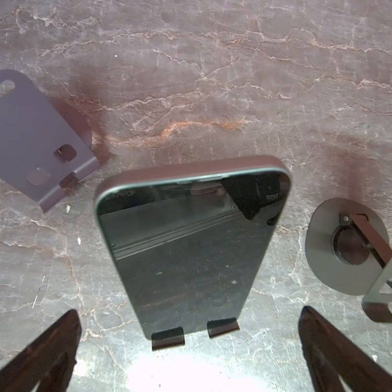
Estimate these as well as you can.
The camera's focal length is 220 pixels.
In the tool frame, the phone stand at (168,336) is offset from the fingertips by 0.014 meters to the left, 0.076 meters down and 0.043 meters forward.
